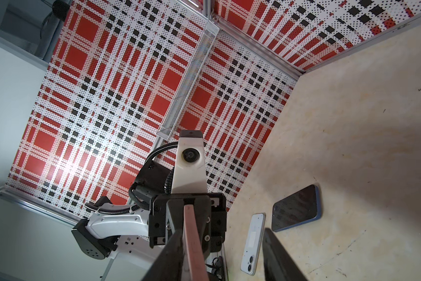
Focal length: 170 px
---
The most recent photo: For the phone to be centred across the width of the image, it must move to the left.
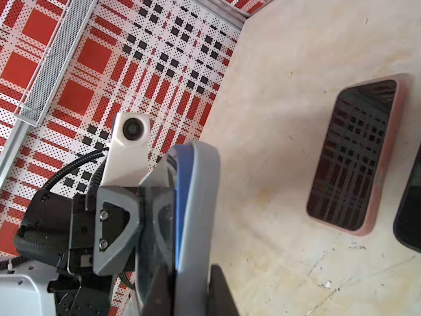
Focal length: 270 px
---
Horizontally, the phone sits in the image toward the right.
